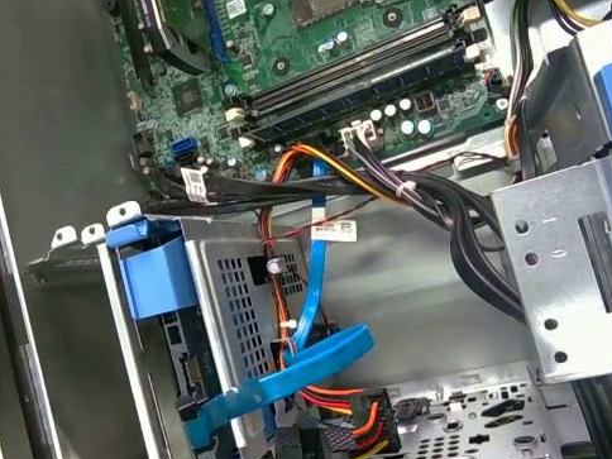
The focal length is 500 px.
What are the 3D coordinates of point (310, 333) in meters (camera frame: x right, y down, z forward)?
(0.002, 0.060, 0.291)

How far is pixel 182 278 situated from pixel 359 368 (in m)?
0.173

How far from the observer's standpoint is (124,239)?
0.200m

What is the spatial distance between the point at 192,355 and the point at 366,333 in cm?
7.1

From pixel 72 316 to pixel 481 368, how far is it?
9.52 inches

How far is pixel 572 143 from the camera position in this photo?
0.641ft

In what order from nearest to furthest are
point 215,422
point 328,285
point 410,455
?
point 215,422, point 410,455, point 328,285

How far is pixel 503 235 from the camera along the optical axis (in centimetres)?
15.6

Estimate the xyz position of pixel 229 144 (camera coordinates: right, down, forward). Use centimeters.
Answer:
(-5.3, -5.8, 34.8)

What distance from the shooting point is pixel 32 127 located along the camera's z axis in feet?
0.857

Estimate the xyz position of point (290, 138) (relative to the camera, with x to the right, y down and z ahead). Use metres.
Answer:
(-0.011, -0.059, 0.328)

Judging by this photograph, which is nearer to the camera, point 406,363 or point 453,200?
point 453,200

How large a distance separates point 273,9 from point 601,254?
0.264 meters

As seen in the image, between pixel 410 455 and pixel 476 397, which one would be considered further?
pixel 476 397

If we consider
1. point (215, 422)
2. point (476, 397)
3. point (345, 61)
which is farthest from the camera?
point (345, 61)

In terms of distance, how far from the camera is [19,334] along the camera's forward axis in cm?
20.9

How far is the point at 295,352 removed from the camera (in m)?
0.253

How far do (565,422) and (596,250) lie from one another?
9.8 centimetres

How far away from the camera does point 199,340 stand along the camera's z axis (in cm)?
20.7

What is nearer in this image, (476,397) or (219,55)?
(476,397)

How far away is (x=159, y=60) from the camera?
366 millimetres

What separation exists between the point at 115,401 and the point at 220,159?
0.172 metres

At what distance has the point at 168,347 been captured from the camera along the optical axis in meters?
0.203
